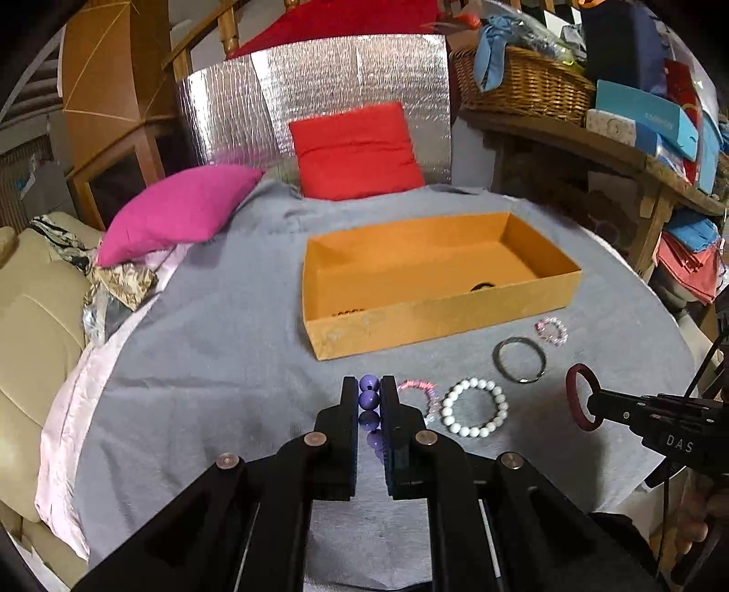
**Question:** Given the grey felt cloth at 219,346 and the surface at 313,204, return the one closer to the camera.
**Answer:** For the grey felt cloth at 219,346 versus the surface at 313,204, closer to the camera is the grey felt cloth at 219,346.

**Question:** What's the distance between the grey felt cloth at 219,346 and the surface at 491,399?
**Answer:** Measured point to point, the grey felt cloth at 219,346 and the surface at 491,399 are 13.7 inches apart.

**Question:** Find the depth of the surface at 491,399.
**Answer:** From the lens, the surface at 491,399 is about 9.8 inches away.

